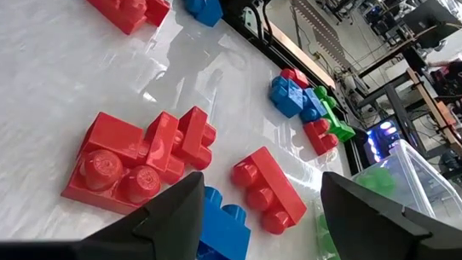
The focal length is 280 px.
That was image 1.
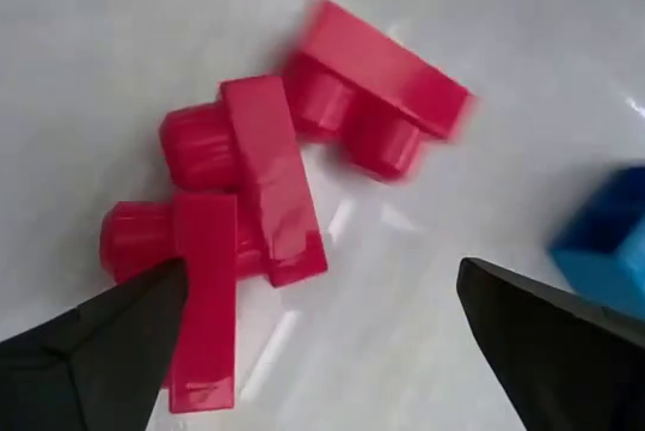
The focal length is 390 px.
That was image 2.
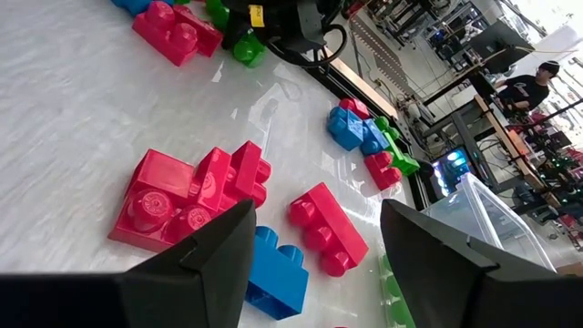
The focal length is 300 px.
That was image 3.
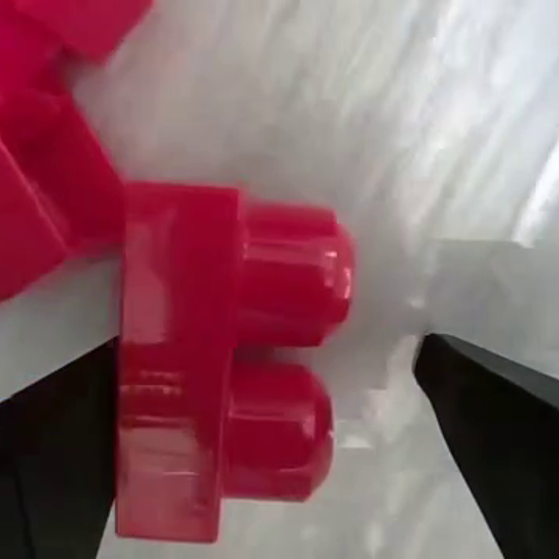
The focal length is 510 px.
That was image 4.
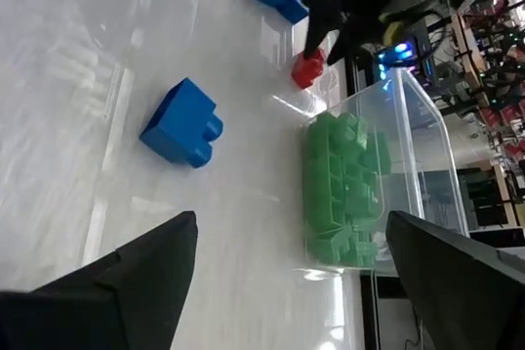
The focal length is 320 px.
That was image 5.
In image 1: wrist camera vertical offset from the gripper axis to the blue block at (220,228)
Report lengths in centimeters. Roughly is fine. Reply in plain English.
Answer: In the end effector frame, the vertical misalignment between the approach axis and the blue block at (220,228) is 10 centimeters down.
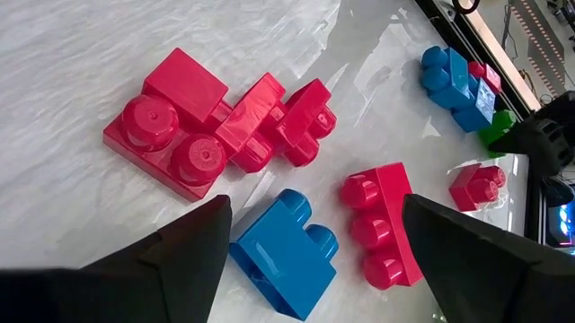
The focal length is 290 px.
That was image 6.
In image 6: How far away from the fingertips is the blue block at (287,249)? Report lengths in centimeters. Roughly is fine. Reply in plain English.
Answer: The blue block at (287,249) sits 7 centimeters from the gripper's fingertips.
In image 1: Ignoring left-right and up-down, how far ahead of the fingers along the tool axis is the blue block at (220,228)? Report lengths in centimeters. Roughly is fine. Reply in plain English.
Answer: Along the gripper's pointing direction, the blue block at (220,228) lies ahead of the fingertips by 10 centimeters.
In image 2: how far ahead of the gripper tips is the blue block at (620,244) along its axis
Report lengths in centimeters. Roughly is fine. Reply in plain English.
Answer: The blue block at (620,244) lies ahead of the gripper tips, along the gripper axis, by 4 centimeters.
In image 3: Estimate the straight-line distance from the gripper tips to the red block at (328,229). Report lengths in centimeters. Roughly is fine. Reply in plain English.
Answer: Measured at the fingertips, my distance to the red block at (328,229) is 22 centimeters.
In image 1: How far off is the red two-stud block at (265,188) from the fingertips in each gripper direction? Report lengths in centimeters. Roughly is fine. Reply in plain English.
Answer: The displacement from the fingertips to the red two-stud block at (265,188) in the end-effector frame is 2 centimeters to the right, 11 centimeters down and 18 centimeters forward.
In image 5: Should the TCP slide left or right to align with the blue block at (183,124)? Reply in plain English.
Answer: Horizontally, the blue block at (183,124) is offset from the gripper to the left.
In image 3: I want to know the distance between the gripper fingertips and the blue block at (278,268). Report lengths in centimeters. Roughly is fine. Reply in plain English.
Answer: The distance from the fingertips to the blue block at (278,268) is 15 centimeters.
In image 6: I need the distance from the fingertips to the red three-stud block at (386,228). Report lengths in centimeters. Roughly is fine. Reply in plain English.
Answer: Distance from the fingertips to the red three-stud block at (386,228): 14 centimeters.
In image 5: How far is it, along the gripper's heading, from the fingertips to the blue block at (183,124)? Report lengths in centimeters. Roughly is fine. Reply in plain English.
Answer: Measured along the approach axis, the fingertips are short of the blue block at (183,124) by 17 centimeters.
